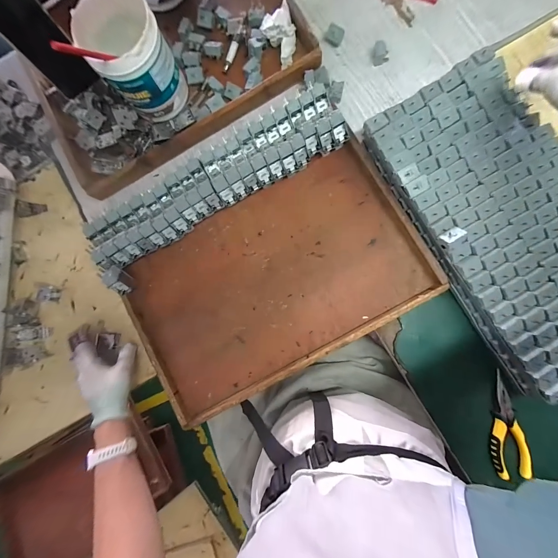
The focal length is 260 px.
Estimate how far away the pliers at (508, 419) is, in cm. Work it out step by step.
Edge pixels: (496, 369), (530, 479)
True span across the line of sight: about 17.9 cm
Apparent span = sqrt((530 - 496)^2 + (479 - 369)^2) = 115 px
Depth = focal length * true span / apparent span = 260 * 17.9 / 115 = 40.5 cm
